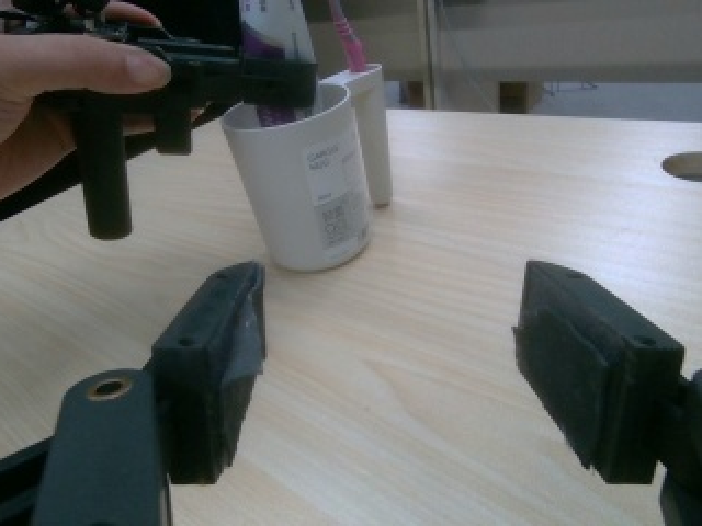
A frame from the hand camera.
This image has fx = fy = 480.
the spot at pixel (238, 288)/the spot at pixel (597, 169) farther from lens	spot at pixel (597, 169)
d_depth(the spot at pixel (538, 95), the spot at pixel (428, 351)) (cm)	199.9
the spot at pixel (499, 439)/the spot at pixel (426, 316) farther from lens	spot at pixel (426, 316)
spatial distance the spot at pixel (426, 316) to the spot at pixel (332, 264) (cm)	7.4
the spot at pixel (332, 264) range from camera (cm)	29.5
